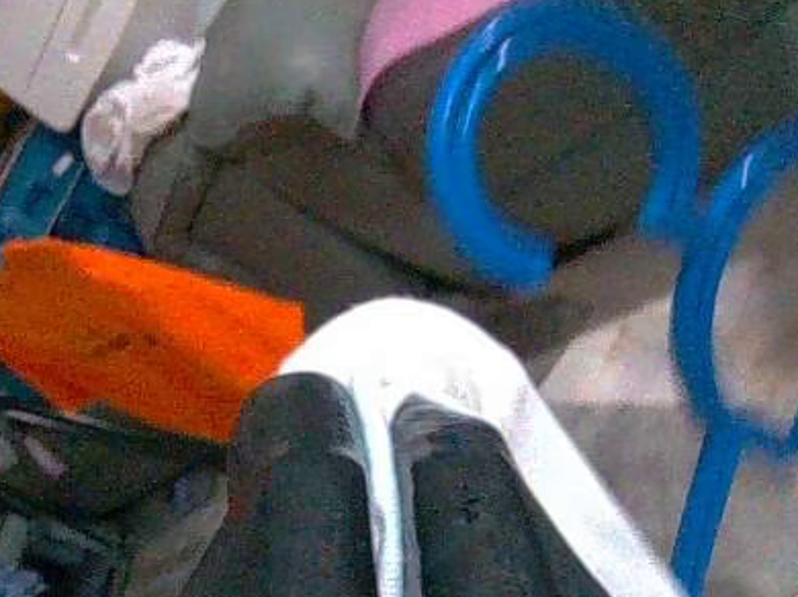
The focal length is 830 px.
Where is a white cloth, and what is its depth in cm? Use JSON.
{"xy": [129, 115], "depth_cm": 101.7}
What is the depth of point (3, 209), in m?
1.113
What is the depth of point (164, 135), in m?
1.039
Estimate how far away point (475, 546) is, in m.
0.067
